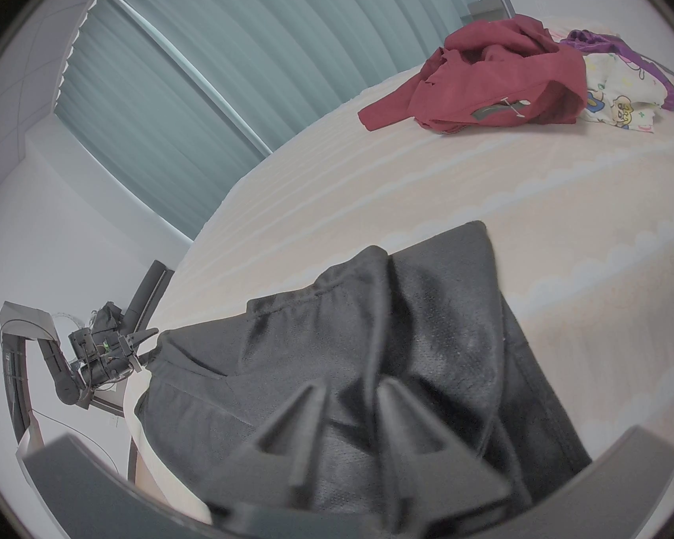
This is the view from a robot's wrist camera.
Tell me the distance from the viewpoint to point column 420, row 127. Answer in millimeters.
From the lens, point column 420, row 127 is about 253 millimeters away.
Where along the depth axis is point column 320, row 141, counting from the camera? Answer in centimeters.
From the lens, point column 320, row 141 is about 54.7 centimeters away.
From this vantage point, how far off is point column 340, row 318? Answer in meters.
Along the camera's viewing axis, point column 340, row 318 is 0.148 meters out.
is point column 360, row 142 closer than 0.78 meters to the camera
yes
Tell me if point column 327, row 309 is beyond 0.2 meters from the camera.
no
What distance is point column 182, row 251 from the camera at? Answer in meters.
The depth of point column 182, row 251 is 2.101 meters.
